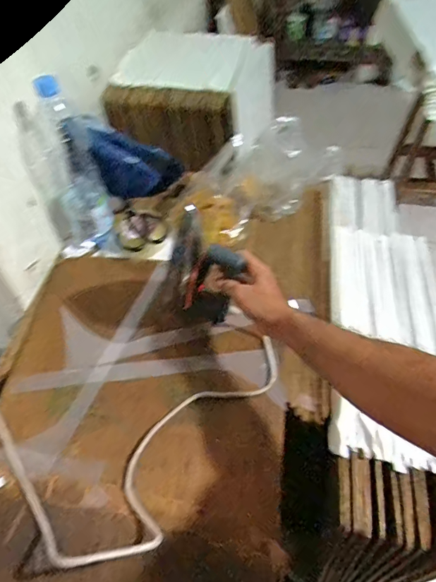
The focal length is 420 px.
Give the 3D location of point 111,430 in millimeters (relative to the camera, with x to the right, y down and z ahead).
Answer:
(-162, 211, 630)

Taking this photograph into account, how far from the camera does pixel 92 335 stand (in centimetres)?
73.9

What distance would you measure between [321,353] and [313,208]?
515mm

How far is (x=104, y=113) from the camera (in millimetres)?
1383

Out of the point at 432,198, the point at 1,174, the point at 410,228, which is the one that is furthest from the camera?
the point at 410,228

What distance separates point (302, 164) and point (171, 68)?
116.4 centimetres

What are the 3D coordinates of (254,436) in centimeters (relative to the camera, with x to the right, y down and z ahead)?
(5.4, 21.8, 62.4)

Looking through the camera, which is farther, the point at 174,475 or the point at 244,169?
the point at 244,169

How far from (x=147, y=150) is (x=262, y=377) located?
0.596 meters

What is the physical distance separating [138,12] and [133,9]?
0.121 ft

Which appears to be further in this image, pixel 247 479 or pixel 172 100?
pixel 172 100

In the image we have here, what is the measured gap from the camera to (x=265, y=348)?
2.309ft

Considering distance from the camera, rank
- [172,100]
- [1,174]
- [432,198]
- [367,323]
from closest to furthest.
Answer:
1. [1,174]
2. [367,323]
3. [172,100]
4. [432,198]

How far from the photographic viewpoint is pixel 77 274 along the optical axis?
32.81 inches

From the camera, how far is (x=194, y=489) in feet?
1.912

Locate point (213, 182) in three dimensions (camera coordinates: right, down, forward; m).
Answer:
(-0.010, -0.244, 0.941)

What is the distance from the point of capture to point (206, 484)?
589 mm

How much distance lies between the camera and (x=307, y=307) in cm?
77.0

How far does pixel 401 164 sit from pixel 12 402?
239.3 cm

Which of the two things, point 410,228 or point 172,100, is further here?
point 410,228

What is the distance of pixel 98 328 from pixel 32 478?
25.8cm

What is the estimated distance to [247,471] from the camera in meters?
0.600

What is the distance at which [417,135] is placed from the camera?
200.9 centimetres
